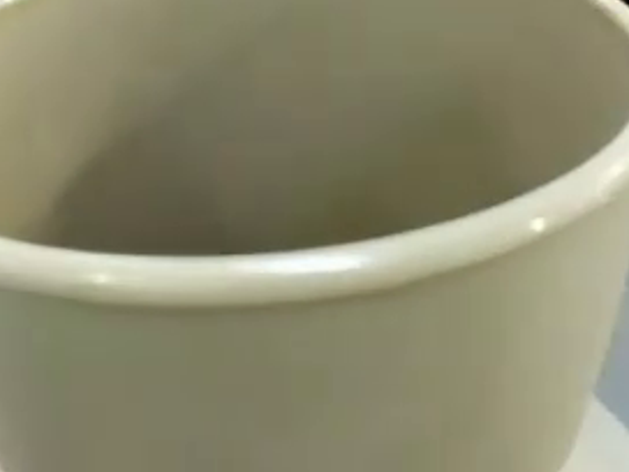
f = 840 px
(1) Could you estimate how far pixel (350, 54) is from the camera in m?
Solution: 0.119
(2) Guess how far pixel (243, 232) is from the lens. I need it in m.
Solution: 0.132
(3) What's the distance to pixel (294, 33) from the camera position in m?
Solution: 0.119
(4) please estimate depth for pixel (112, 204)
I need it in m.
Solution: 0.121
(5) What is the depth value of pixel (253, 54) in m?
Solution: 0.120
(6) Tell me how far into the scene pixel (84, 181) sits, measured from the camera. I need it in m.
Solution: 0.116
